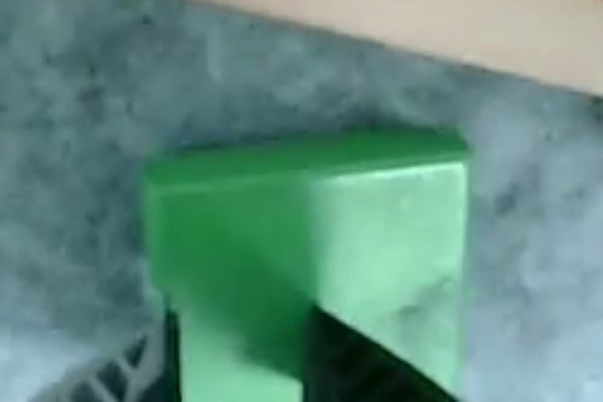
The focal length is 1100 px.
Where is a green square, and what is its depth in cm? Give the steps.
Pixel: (347, 226)
Opposite edges: (170, 303), (461, 270)
Size in pixels = sqrt((461 - 170)**2 + (303 - 270)**2) = 293 px
True size ~ 3.1 cm
Distance from the camera = focal length * true size / size in pixels = 1100 * 3.1 / 293 = 11.6 cm
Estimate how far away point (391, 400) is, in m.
0.107
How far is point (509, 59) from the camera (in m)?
0.106
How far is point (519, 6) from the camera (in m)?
0.103
